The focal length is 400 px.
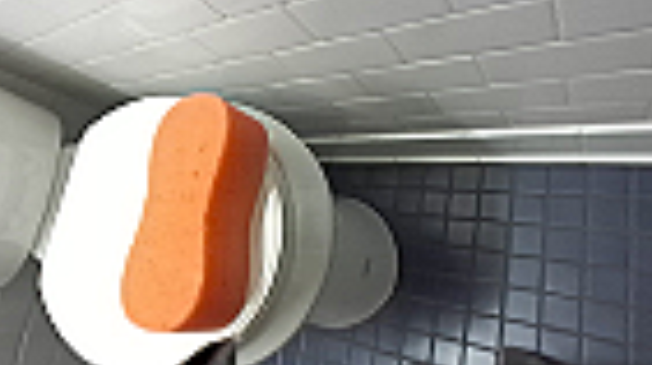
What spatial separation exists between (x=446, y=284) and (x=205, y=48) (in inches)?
21.95

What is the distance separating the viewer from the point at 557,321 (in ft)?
2.078

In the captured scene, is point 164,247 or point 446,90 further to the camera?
point 446,90

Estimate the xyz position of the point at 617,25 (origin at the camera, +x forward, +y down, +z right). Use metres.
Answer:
(0.386, -0.143, 0.264)

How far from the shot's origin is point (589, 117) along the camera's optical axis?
0.565 metres

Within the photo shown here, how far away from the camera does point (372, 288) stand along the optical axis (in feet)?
2.417

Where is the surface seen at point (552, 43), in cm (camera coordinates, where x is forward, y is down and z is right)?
(42.5, -14.1, 22.9)

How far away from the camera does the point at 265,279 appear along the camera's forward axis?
0.383 metres

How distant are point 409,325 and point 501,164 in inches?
13.14

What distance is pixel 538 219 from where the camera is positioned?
2.250 ft

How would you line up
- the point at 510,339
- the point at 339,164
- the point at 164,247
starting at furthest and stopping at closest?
the point at 339,164 > the point at 510,339 > the point at 164,247

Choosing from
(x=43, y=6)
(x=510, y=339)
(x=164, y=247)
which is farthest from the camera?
(x=510, y=339)

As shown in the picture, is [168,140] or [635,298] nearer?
[168,140]

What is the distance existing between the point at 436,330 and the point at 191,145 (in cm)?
54.7

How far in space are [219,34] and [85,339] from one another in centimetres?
42.9

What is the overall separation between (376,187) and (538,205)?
296 mm

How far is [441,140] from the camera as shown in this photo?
71.9 cm

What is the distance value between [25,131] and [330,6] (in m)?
0.604

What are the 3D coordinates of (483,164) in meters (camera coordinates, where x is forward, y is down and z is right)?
(0.758, -0.034, 0.284)

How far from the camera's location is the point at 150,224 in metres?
0.389

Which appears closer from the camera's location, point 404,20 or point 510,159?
point 404,20

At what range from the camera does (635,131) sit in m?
0.566

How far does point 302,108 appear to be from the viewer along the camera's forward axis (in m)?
0.698
